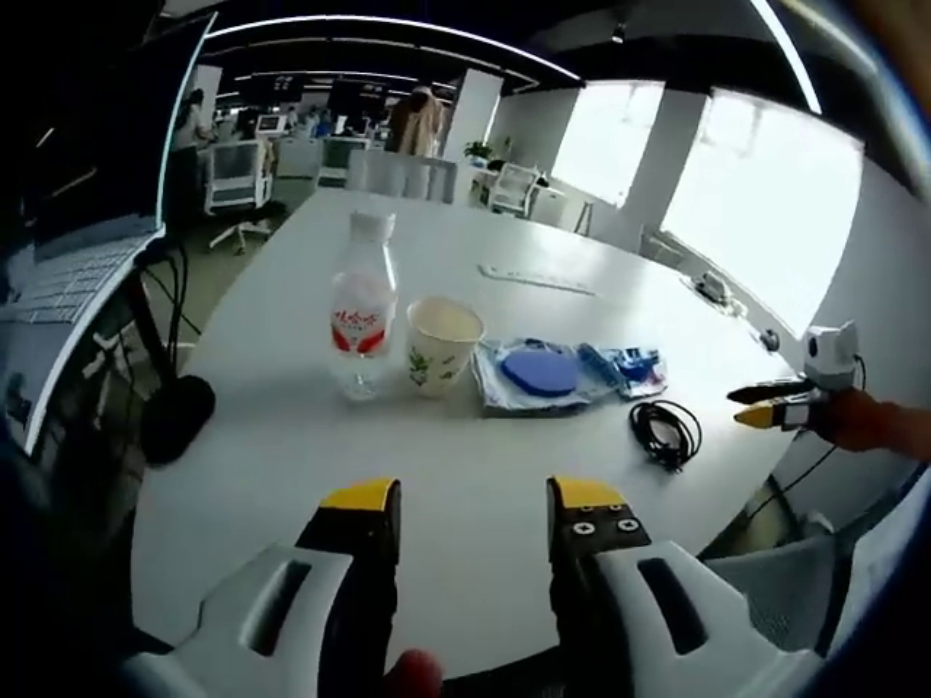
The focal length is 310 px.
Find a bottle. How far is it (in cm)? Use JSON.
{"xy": [361, 306], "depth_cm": 21.3}
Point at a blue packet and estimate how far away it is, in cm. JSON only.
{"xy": [629, 368], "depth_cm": 41.4}
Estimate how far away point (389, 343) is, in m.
0.25
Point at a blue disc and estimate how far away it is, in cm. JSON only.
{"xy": [536, 372], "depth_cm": 36.7}
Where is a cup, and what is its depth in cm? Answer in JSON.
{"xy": [441, 345], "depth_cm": 26.1}
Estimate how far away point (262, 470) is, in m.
0.19
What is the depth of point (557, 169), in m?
3.95
